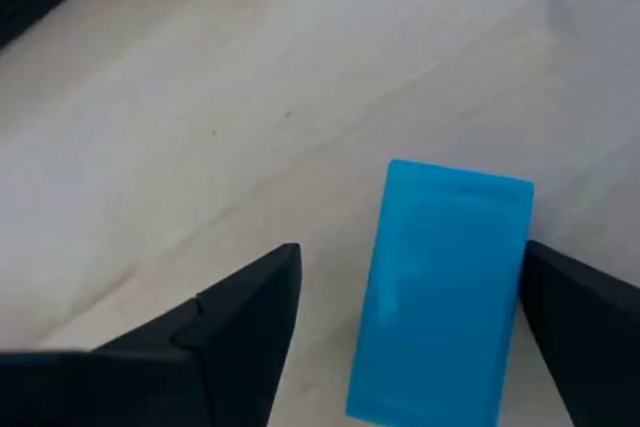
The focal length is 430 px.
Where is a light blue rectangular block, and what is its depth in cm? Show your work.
Pixel: (427, 373)
Endpoints: (367, 288), (513, 312)
Size in the image = √((513 - 367)² + (312 - 288)²) = 148 px
Physical size ≈ 3.1 cm
Distance from the camera = focal length · physical size / size in the image = 430 · 3.1 / 148 = 9.0 cm
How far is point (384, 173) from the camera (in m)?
0.11
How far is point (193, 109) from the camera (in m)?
0.12
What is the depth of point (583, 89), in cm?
10.5
